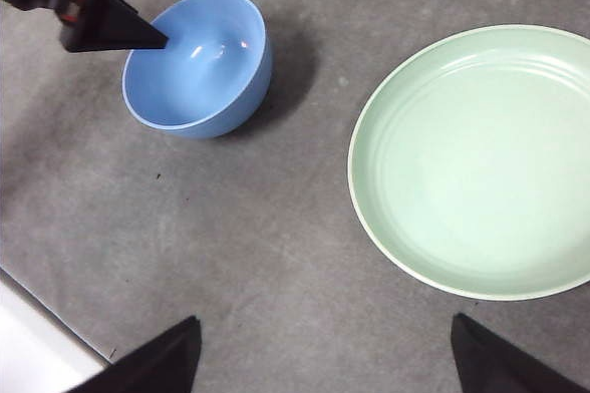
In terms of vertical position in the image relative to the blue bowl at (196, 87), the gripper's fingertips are further down.
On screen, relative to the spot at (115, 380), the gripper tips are higher.
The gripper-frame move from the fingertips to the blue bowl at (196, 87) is 4.9 inches to the left, 1.4 inches up and 13.5 inches forward.
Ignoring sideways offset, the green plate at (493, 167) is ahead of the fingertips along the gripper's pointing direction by 8.2 inches.
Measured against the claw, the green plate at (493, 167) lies right.
